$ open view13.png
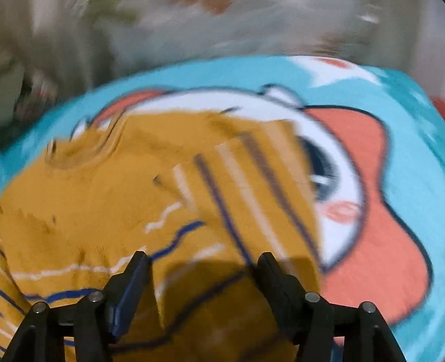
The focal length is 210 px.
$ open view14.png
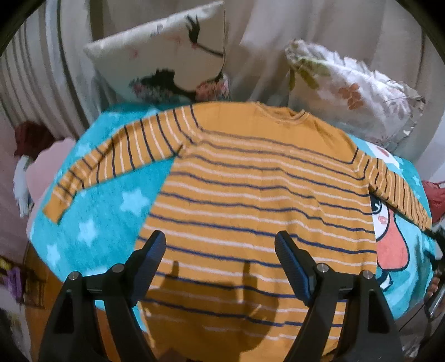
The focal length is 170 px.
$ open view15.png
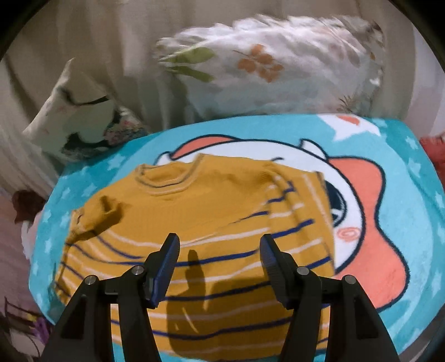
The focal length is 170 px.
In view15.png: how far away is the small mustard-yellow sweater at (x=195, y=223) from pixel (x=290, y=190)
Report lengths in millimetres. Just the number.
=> 120
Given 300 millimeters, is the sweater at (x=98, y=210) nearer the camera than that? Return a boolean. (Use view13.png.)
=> true
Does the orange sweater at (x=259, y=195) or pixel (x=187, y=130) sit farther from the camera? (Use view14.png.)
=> pixel (x=187, y=130)
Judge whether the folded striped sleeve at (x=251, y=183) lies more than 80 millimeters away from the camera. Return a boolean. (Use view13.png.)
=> true
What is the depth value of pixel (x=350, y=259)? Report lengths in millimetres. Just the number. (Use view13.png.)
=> 139
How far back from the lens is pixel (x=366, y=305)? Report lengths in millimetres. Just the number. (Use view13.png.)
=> 60
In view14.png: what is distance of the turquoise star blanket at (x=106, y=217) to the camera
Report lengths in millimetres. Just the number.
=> 246
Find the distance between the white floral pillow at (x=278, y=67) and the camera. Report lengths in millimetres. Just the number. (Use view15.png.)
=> 232
